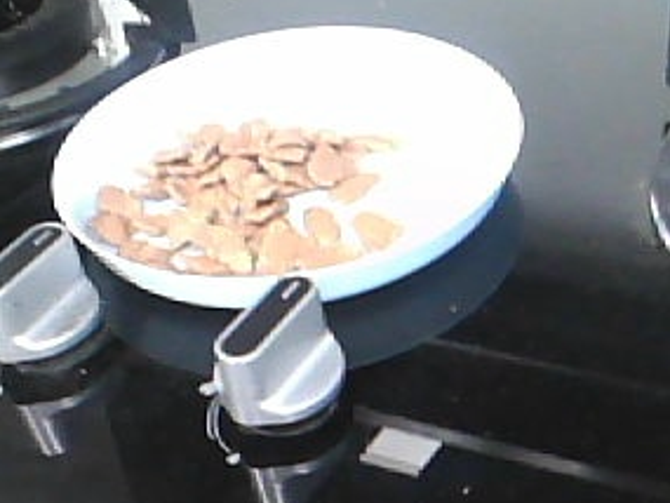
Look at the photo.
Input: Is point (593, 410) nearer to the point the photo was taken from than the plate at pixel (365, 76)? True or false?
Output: true
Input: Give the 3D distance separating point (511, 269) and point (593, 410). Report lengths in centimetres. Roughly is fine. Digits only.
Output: 8
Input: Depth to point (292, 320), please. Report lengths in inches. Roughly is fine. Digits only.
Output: 14
